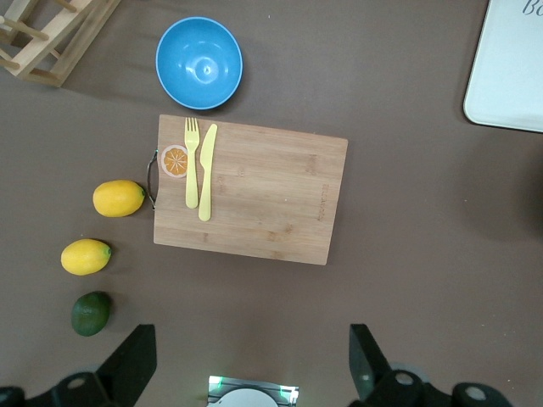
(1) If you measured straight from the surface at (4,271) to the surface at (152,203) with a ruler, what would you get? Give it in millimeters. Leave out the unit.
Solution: 338
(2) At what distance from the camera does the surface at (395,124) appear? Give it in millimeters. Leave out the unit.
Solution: 578
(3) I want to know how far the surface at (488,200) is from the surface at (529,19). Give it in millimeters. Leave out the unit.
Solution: 304
